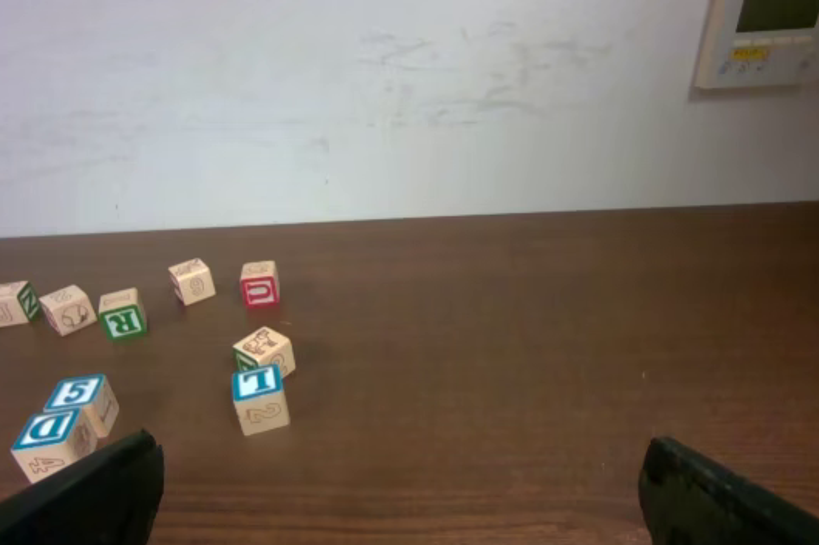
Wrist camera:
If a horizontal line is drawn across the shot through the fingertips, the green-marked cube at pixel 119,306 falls above it.
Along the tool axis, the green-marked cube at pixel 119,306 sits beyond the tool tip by 29.7 centimetres.
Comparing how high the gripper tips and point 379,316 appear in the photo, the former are lower.
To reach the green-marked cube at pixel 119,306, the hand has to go left.
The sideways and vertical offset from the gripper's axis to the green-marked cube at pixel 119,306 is 23.7 centimetres left and 12.6 centimetres down.
